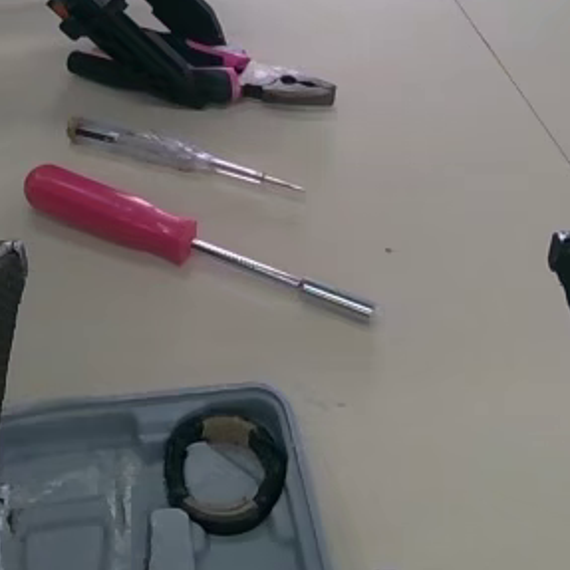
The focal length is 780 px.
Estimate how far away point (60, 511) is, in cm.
27.3
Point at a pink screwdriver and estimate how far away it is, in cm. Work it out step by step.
Pixel: (102, 211)
Edges: (27, 181), (372, 314)
Apparent size = √((372 − 27)² + (314 − 181)²) = 370 px
Actual size ≈ 17.1 cm
Distance from the camera = focal length × actual size / apparent size = 780 × 17.1 / 370 = 36.0 cm
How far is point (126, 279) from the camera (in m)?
0.358
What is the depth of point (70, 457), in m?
0.287
